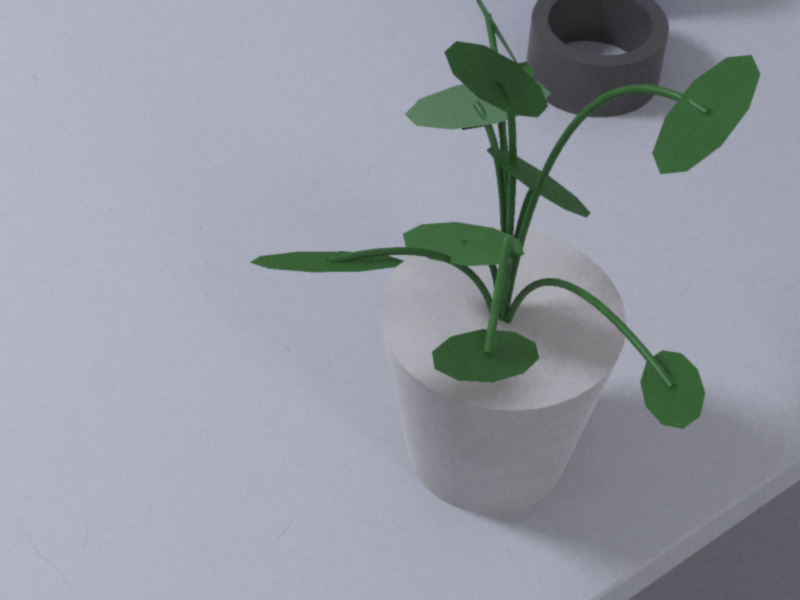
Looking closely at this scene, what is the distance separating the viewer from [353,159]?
45.51 inches

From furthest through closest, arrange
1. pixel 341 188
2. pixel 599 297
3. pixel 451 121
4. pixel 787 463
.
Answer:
pixel 341 188, pixel 787 463, pixel 599 297, pixel 451 121

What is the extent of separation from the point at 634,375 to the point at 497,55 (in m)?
0.31

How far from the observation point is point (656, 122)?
3.916ft

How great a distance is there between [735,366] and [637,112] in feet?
0.80

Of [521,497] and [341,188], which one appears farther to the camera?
[341,188]

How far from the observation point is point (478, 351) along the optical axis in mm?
683

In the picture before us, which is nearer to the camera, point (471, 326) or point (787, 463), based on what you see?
point (471, 326)

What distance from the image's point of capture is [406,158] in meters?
1.16

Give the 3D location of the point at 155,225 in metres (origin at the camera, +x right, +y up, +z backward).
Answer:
(-0.164, 0.050, -1.105)

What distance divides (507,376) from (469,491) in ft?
0.88

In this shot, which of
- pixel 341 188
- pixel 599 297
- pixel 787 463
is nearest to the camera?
pixel 599 297

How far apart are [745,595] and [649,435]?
691mm

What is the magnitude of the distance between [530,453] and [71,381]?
298 mm

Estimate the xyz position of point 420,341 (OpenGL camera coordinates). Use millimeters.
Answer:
(11, -22, -883)

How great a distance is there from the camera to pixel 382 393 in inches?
39.92

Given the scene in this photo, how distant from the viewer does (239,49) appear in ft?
4.05

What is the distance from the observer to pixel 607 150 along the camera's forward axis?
1.17 meters

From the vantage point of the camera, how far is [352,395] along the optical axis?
1012 mm

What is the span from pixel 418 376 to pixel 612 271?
26.7 cm

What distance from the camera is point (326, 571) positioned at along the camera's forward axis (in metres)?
0.93

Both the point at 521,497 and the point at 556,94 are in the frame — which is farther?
the point at 556,94

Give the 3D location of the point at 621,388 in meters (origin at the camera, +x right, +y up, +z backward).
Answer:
(0.138, -0.055, -1.023)
